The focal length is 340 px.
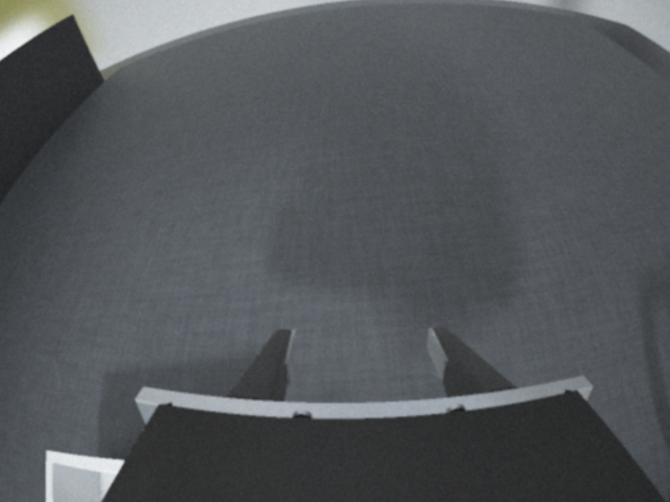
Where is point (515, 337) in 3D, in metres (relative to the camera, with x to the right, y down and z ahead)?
(0.085, 0.041, 0.139)

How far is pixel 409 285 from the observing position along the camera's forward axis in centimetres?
16.5

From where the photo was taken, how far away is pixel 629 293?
0.452 ft

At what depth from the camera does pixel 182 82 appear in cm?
40.2

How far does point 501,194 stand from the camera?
0.193 meters

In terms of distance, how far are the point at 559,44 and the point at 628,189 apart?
1.147ft

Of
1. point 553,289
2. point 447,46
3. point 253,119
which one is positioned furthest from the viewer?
point 447,46

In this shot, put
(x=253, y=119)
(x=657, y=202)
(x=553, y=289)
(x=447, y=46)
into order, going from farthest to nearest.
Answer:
(x=447, y=46) > (x=253, y=119) > (x=657, y=202) > (x=553, y=289)

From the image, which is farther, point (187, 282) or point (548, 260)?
point (187, 282)

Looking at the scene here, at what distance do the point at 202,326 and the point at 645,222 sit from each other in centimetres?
29.4

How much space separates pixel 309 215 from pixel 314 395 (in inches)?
4.25

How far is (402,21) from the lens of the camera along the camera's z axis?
44.0cm

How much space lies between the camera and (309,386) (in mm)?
141

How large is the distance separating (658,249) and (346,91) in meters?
0.295

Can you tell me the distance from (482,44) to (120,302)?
48.7 centimetres

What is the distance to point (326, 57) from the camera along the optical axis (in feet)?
1.198

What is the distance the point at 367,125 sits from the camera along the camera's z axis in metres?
0.256

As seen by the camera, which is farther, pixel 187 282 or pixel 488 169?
pixel 488 169

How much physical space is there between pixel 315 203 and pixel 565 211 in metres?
0.162

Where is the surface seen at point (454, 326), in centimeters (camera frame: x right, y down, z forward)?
(5.6, 3.5, 14.8)

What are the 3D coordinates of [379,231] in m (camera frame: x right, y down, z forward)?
(0.025, -0.011, 0.189)

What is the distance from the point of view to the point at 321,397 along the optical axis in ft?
0.451
